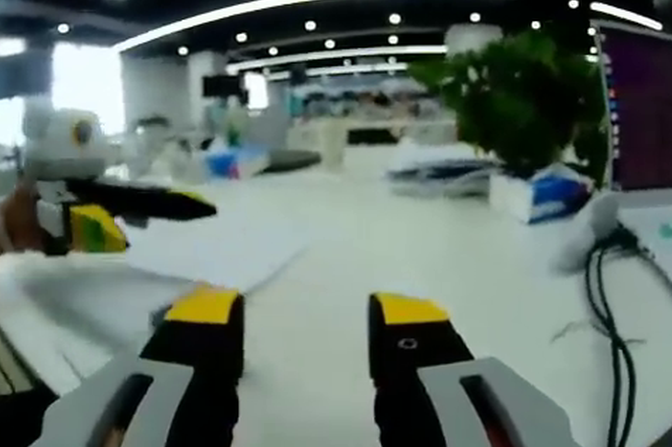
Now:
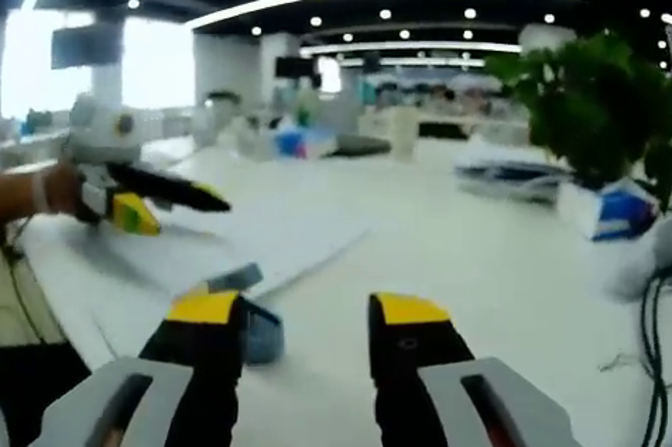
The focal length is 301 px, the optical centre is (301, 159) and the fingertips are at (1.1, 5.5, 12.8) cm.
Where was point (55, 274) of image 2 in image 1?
[20, 314]
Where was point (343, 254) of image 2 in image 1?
[285, 270]
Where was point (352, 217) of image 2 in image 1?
[291, 232]
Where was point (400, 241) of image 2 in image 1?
[340, 250]
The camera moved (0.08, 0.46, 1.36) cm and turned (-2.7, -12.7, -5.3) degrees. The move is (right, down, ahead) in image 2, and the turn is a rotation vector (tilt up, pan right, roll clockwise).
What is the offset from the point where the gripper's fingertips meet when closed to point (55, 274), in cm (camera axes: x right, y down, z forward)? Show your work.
Same point in image 1: (20, 314)
Lens distortion: too large to triangulate
Depth by eye ~ 19.3 cm
Right of the camera ~ -22.8 cm
Down from the camera ~ 10.7 cm
From the fingertips = (right, down, depth) - fingertips = (-22.8, 10.7, 19.3) - (1.1, 5.5, 12.8) = (-23.9, 5.2, 6.5) cm
Between the fingers? no
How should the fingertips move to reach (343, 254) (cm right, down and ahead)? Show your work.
Same point in image 1: (285, 270)
Lens distortion: small
Corrected for the turn = (285, 270) rotated by (2.7, 12.7, 5.3) degrees = (342, 256)
Disparity in y = 256 - 254 = 2 px, too small to triangulate
Depth by eye ~ 26.8 cm
Right of the camera ~ 4.0 cm
Down from the camera ~ 8.9 cm
From the fingertips = (right, down, depth) - fingertips = (4.0, 8.9, 26.8) - (1.1, 5.5, 12.8) = (2.9, 3.4, 14.0) cm
Between the fingers? no
